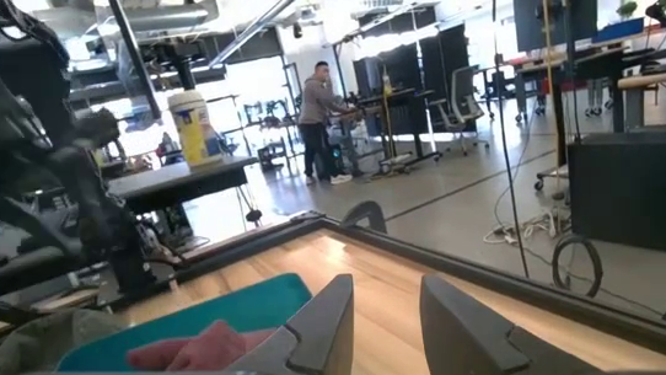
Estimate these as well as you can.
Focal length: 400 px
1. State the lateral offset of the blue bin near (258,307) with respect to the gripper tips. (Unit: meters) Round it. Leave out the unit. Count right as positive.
-0.13
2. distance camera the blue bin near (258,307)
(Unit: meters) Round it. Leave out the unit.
0.49
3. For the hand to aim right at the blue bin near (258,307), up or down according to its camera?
down
